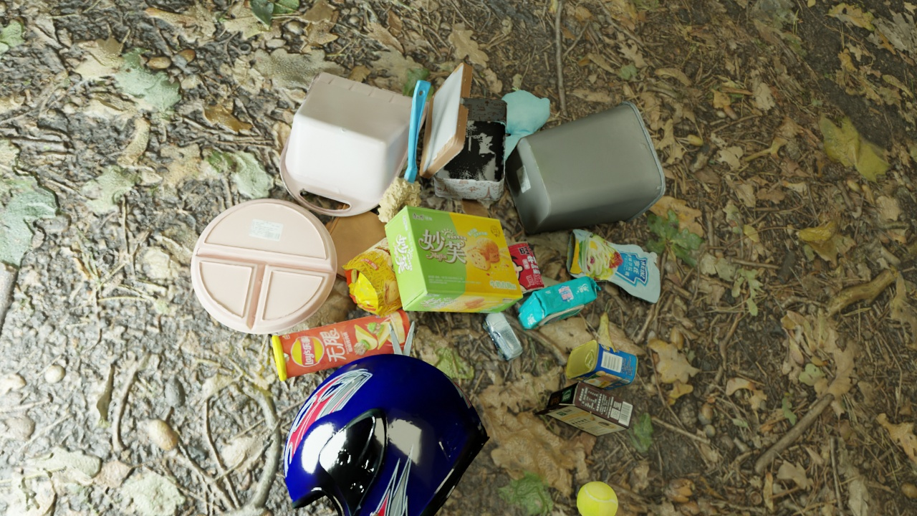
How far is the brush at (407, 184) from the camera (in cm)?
110.6
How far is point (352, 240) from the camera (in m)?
1.107
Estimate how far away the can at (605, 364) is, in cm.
113.4
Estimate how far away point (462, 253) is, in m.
1.055
